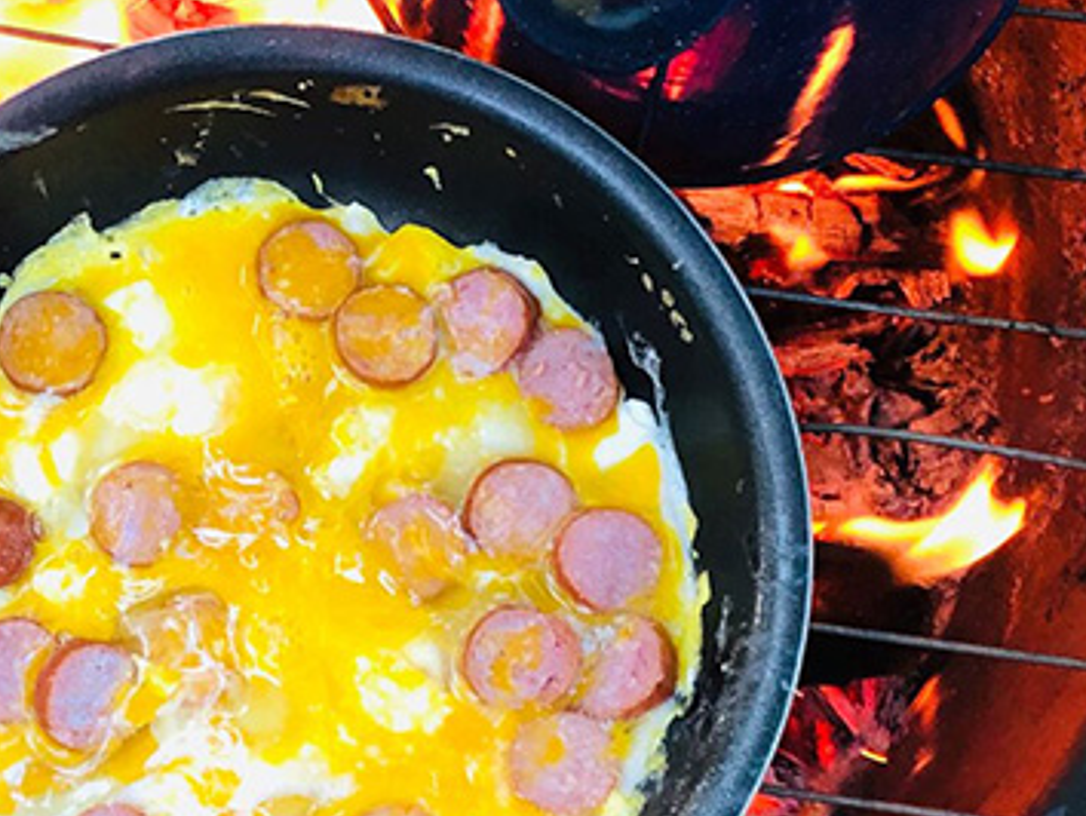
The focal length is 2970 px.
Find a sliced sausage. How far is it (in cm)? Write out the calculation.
Position in the image: (523, 658)
Edge pixels: (464, 651), (581, 661)
Size in pixels = sqrt((581 - 464)**2 + (661 - 651)**2) = 117 px
Real size ~ 2.3 cm
Depth = focal length * real size / size in pixels = 2970 * 2.3 / 117 = 58.4 cm
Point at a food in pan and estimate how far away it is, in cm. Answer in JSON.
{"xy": [289, 587], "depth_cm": 60.3}
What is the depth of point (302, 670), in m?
0.600
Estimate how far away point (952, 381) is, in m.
0.733
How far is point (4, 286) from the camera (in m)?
0.622
